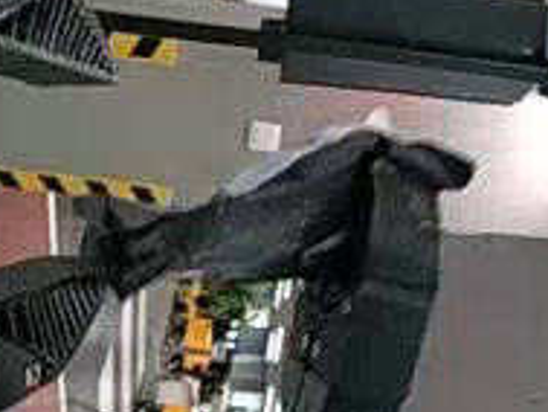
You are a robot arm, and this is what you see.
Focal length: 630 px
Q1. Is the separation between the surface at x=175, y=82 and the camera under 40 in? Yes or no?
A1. no

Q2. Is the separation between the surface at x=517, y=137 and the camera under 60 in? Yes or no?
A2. no

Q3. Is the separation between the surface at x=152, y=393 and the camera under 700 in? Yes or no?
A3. yes

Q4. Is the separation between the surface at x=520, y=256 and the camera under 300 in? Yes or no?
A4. yes

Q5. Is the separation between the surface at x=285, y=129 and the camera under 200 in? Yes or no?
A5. yes

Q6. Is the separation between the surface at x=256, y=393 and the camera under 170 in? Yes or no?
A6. no

